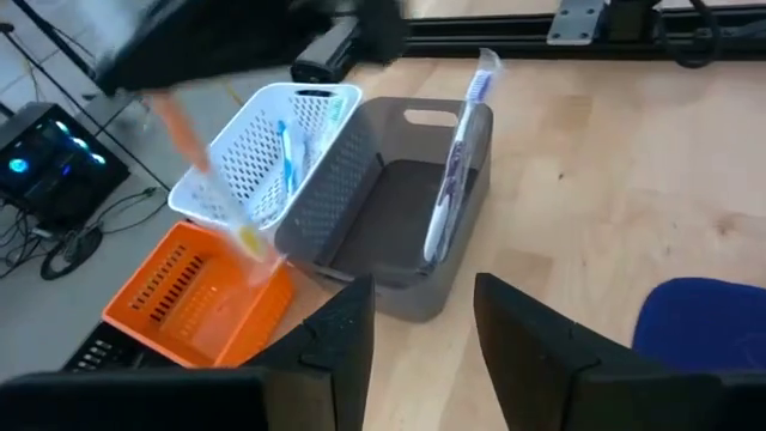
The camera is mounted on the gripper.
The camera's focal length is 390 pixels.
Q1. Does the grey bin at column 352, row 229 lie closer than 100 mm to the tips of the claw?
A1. no

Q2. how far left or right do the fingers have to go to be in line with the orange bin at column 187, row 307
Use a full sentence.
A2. The horizontal offset in the image from the tool tip to the orange bin at column 187, row 307 is 215 mm left.

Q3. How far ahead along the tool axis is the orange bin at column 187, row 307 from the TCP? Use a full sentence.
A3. For the fingertips to be even with the orange bin at column 187, row 307, the arm must advance 244 mm.

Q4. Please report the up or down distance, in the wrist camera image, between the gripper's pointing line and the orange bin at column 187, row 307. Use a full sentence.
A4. Seen from the wrist camera, the orange bin at column 187, row 307 sits off the gripper axis vertically, at 164 mm down.

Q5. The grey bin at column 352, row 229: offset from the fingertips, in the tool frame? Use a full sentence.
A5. Measured from the fingertips in the gripper's own frame, the grey bin at column 352, row 229 lies 46 mm left, 92 mm down and 279 mm forward.

